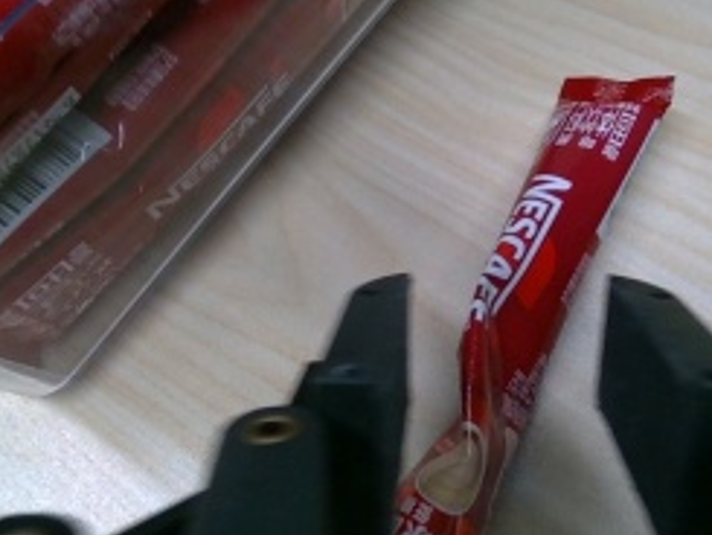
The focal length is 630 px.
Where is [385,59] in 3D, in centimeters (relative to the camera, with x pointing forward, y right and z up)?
(16.3, 0.8, 5.3)

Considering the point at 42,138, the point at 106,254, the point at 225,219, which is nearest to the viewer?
the point at 42,138

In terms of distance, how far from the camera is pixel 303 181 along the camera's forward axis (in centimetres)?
14.9

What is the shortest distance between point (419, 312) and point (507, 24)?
8.4 centimetres

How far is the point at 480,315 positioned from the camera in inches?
4.25

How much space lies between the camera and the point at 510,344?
0.363 ft

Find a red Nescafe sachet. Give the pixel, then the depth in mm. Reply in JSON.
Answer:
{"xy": [556, 207], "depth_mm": 120}

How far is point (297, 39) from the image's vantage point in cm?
12.8

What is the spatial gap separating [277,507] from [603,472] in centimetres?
7.9

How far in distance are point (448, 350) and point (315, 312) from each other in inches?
1.14

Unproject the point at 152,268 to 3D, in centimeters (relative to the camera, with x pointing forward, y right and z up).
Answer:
(13.3, -4.0, 0.0)

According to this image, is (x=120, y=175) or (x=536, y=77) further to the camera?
(x=536, y=77)

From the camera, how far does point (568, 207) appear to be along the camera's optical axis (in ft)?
0.396

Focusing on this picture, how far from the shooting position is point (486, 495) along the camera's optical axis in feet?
0.316

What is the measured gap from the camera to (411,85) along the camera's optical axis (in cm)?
15.8

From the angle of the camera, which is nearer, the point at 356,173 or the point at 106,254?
the point at 106,254

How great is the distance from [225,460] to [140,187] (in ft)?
0.228

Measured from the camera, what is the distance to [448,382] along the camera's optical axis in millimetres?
123
